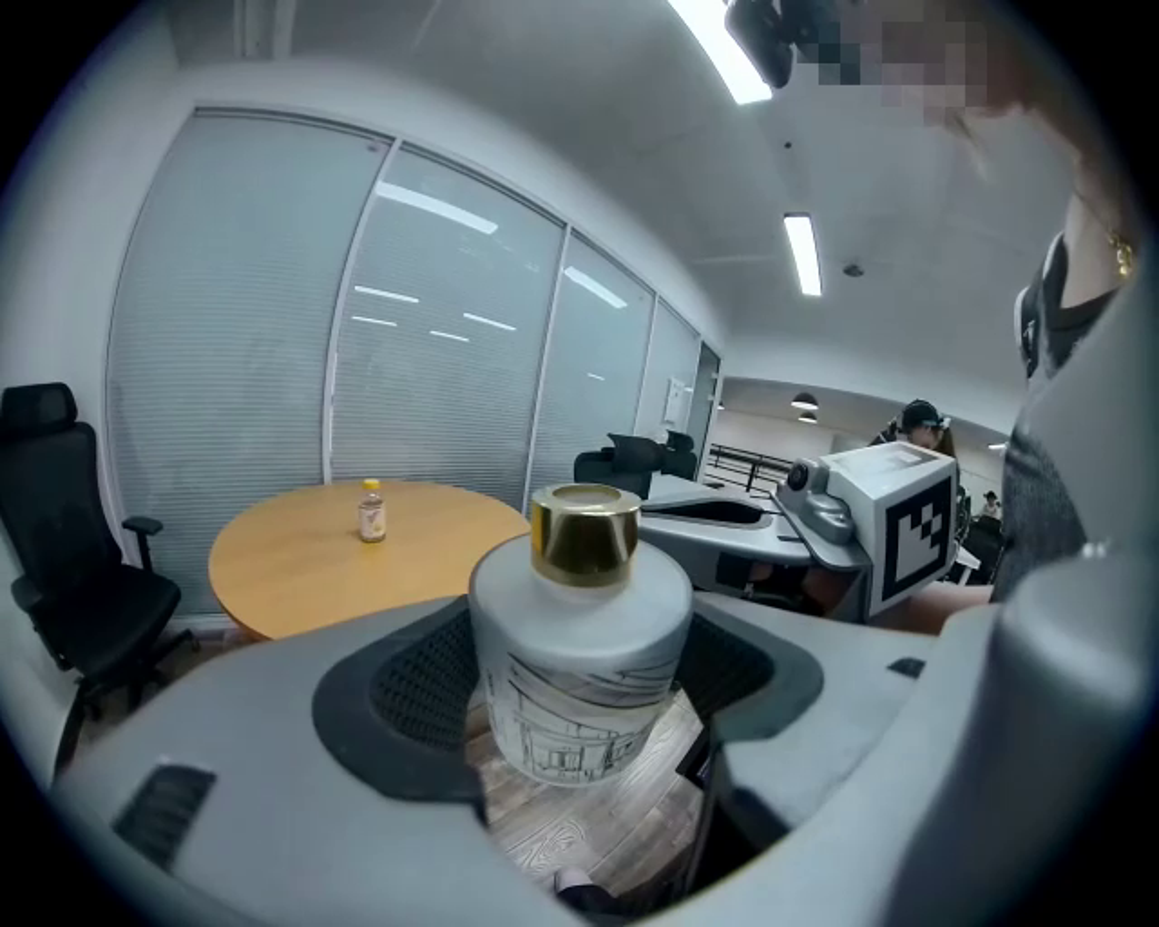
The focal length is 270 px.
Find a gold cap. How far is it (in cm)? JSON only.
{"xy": [587, 533], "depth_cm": 6.1}
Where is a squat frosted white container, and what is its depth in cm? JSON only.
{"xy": [580, 668], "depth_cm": 5.3}
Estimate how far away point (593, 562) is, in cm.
6.2
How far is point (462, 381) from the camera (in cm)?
127.6
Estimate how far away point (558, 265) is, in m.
1.449
